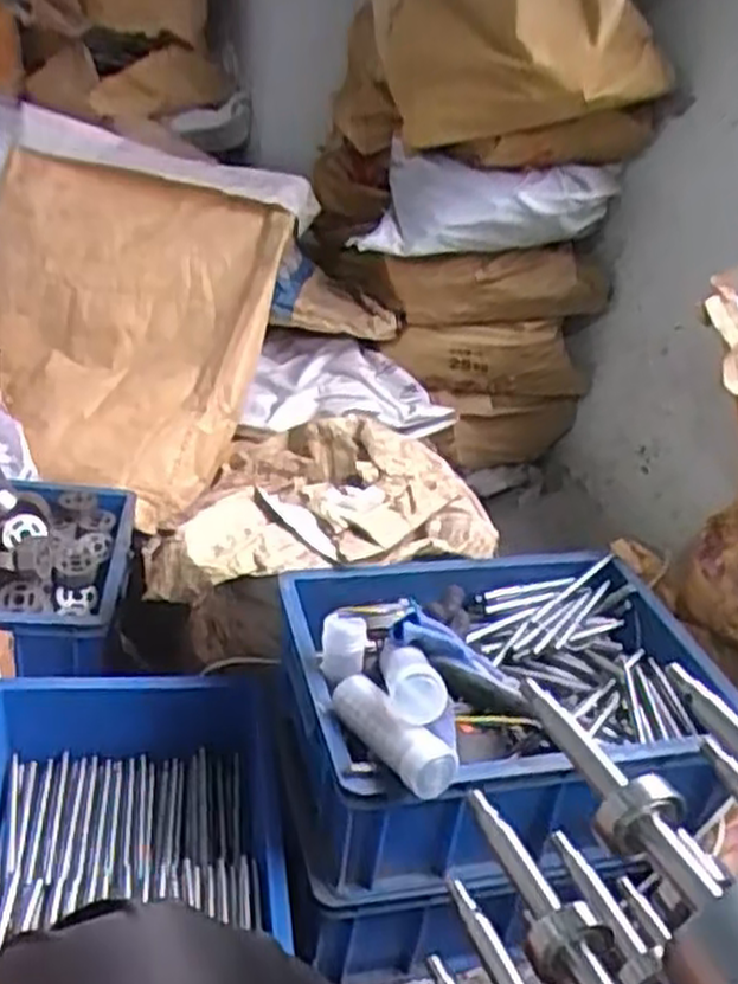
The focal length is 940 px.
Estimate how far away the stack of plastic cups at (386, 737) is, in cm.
75.7
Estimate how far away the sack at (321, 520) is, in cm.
113.9
